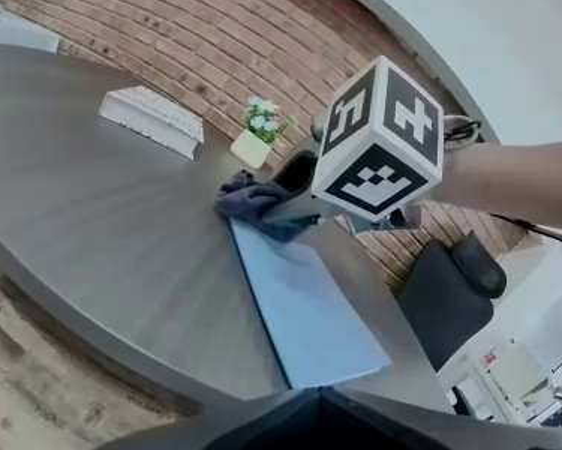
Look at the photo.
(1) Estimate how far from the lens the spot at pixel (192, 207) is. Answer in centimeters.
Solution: 25.8 centimeters
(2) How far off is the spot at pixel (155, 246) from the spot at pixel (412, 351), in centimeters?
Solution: 41.8 centimeters
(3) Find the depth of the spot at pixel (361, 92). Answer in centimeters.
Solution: 13.4 centimeters
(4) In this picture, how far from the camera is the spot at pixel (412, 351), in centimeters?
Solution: 31.6 centimeters
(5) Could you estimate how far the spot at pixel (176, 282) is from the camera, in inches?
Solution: 6.0 inches
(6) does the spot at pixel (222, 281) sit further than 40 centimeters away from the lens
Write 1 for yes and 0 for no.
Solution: 0
